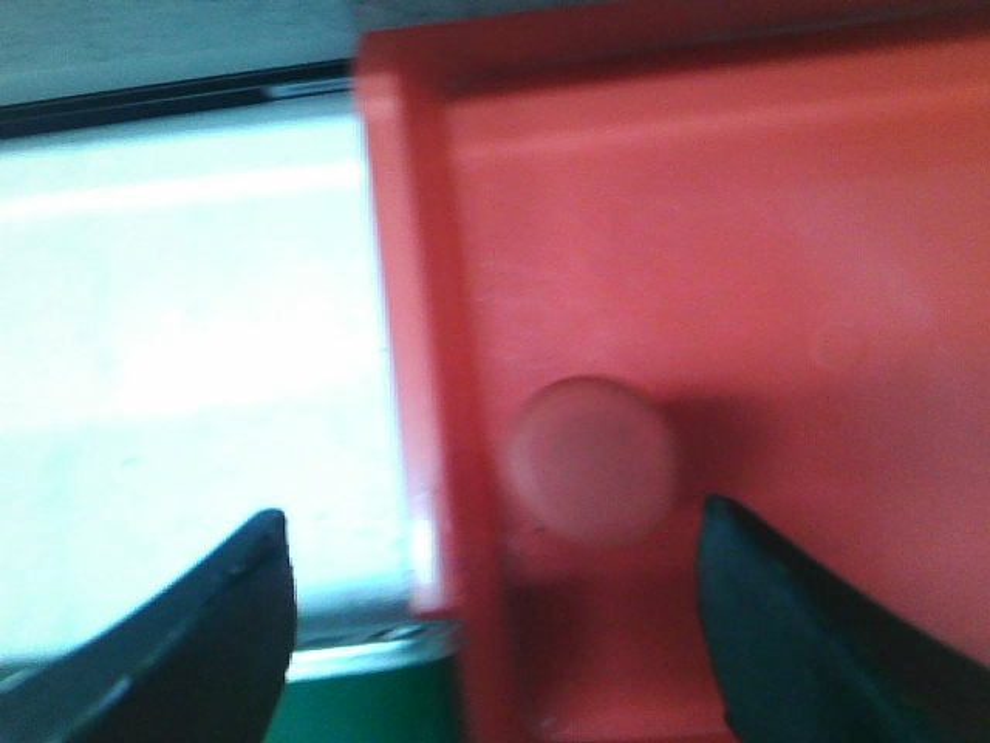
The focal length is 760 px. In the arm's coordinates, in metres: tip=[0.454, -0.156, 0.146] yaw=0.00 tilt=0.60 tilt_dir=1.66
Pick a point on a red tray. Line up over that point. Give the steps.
Red tray: at (737, 231)
Where the gripper would land: (533, 551)
Gap right in the picture ≈ 0.070 m
Gap up in the picture ≈ 0.100 m
Picture right, in the arm's axes = (cos(yaw), sin(yaw)) = (cos(0.00), sin(0.00)) = (1.000, 0.000)
Picture up, in the arm's axes = (-sin(yaw), cos(yaw)) = (0.000, 1.000)
Move = gap right × picture right + gap up × picture up = 0.070 × (1.000, 0.000) + 0.100 × (0.000, 1.000) = (0.070, 0.100) m
Target = tip + move = (0.454, -0.156) + (0.070, 0.100) = (0.524, -0.056) m
Distance to move = √(0.070² + 0.100²) = 0.122 m
Lined up before moving (within 0.02 m)? 0.122 ≥ 0.02, so no
